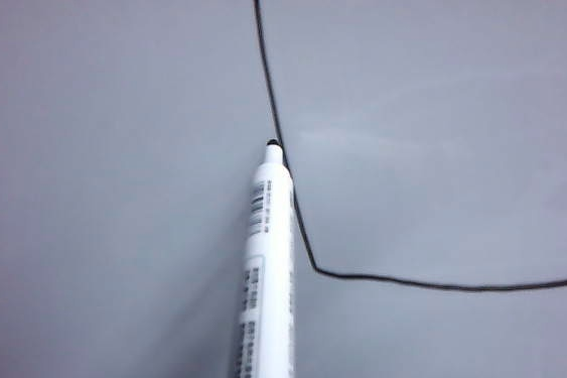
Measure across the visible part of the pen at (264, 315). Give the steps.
Actual size ≈ 1.3 cm
Opposite edges: (240, 312), (293, 319)
Apparent size = √((293 − 240)² + (319 − 312)²) = 53 px
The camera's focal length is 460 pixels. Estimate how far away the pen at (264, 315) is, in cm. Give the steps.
Depth = focal length × actual size ÷ apparent size = 460 × 1.3 ÷ 53 = 11.3 cm
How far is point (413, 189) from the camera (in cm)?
16.2
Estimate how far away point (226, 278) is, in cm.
19.6
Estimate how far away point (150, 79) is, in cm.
16.5
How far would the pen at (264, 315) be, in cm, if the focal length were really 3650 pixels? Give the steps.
Depth = focal length × actual size ÷ apparent size = 3650 × 1.3 ÷ 53 = 89.5 cm
